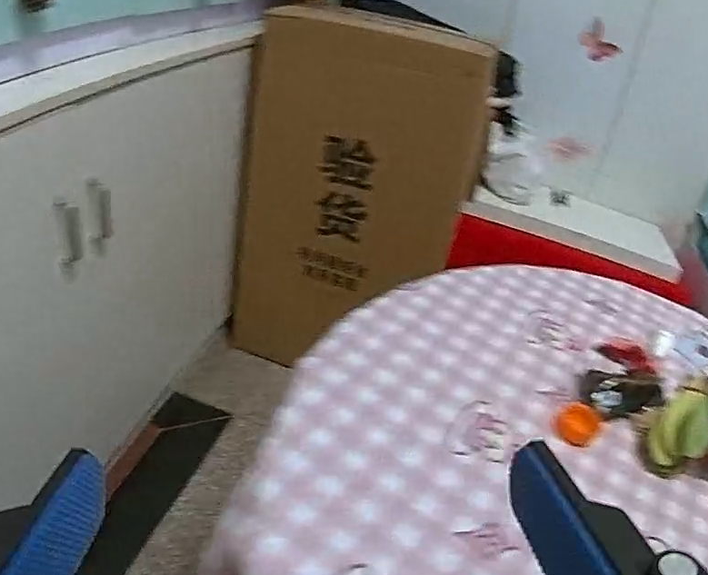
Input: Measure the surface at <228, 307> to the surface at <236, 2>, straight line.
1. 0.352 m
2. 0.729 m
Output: 2
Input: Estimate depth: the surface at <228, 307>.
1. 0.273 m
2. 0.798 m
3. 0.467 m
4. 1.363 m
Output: 4
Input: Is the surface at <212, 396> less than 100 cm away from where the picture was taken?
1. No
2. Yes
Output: 1
